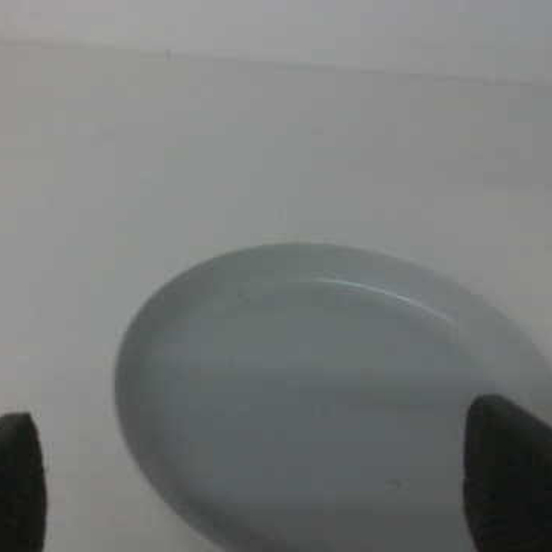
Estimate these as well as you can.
the grey-blue bowl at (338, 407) horizontal side vs hand: right
gripper advance to level with the grey-blue bowl (centimeters): 14.9
